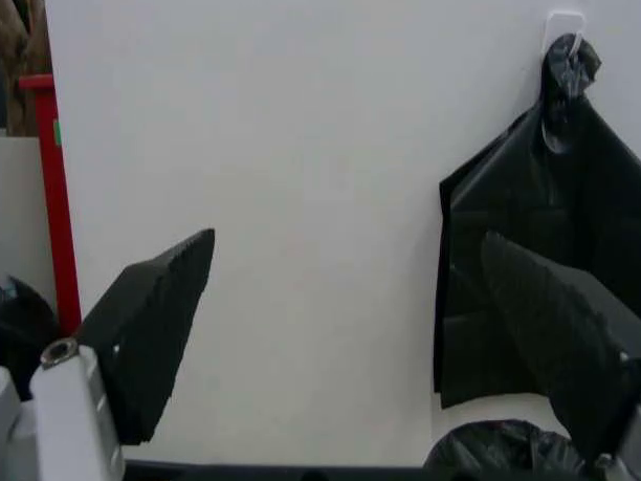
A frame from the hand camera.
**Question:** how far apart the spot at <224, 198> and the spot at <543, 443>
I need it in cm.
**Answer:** 50.9

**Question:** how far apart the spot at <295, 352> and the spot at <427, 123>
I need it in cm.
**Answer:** 36.7

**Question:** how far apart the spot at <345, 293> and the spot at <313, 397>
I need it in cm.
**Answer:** 16.3

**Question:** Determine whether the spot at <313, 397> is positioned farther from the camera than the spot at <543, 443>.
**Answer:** yes

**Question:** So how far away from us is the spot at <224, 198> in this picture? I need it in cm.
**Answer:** 56.8

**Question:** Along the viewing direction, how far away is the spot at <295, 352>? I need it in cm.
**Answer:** 61.2

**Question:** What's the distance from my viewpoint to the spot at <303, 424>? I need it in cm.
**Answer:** 63.8

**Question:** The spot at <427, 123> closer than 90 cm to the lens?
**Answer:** yes

